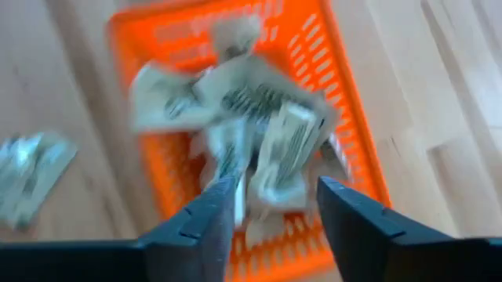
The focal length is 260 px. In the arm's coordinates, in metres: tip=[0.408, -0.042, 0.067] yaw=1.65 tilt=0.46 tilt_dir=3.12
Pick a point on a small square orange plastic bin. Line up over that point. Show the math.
Small square orange plastic bin: pixel (159, 32)
Where the gripper would land: (271, 181)
Offset right in the picture ≈ -0.062 m
Offset up in the picture ≈ 0.081 m
Picture right, in the arm's axes = (cos(yaw), sin(yaw)) = (cos(1.65), sin(1.65)) = (-0.079, 0.997)
Picture up, in the arm's axes = (-sin(yaw), cos(yaw)) = (-0.997, -0.079)
Move = offset right × picture right + offset up × picture up = -0.062 × (-0.079, 0.997) + 0.081 × (-0.997, -0.079) = (-0.076, -0.068) m
Target = tip + move = (0.408, -0.042) + (-0.076, -0.068) = (0.332, -0.110) m
Length of the move = √((-0.076)² + (-0.068)²) = 0.102 m
Lined up to begin with (within 0.02 m)? 0.102 ≥ 0.02, so no
